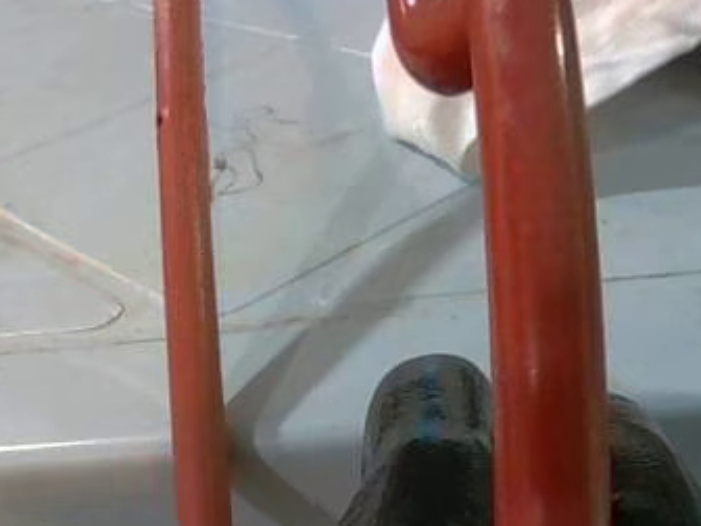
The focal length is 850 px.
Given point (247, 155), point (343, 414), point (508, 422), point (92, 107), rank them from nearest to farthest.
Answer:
point (508, 422)
point (343, 414)
point (247, 155)
point (92, 107)

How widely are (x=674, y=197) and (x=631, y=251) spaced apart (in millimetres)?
18

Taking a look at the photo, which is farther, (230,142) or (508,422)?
(230,142)

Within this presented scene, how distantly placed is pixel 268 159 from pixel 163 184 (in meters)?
0.036

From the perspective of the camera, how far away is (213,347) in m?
0.131

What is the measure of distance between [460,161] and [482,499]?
0.377 feet

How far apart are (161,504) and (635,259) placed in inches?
3.25

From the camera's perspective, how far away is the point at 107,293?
15.4 centimetres

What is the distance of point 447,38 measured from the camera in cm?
6.8

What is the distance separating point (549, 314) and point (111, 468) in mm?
83

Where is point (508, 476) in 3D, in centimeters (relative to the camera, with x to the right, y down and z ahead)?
(1.1, 1.5, 5.6)

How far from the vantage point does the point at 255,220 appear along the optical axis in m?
0.171

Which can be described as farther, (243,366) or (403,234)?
(403,234)

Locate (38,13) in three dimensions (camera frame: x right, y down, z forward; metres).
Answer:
(-0.107, -0.086, 0.321)

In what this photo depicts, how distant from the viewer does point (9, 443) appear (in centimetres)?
12.4

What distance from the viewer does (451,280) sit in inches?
5.66

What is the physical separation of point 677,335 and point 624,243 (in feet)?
0.083

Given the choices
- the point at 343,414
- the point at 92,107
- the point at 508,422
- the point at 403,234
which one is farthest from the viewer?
the point at 92,107

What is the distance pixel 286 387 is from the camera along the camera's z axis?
12.6 centimetres

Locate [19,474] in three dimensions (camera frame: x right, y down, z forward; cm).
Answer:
(-4.6, 3.0, 12.2)

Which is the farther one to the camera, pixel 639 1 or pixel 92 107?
pixel 92 107

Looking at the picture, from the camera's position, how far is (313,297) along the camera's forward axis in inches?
5.69

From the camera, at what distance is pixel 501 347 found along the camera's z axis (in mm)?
57
